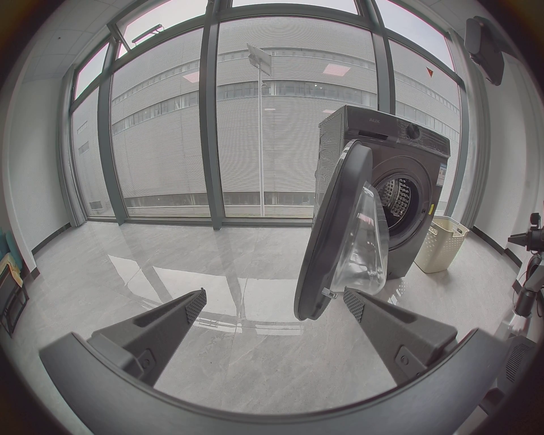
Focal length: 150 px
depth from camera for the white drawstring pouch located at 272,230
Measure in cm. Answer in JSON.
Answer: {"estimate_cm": null}
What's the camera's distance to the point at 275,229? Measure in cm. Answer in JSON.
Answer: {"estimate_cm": 132.4}
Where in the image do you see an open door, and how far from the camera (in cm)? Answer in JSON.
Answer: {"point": [334, 227], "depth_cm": 18.8}
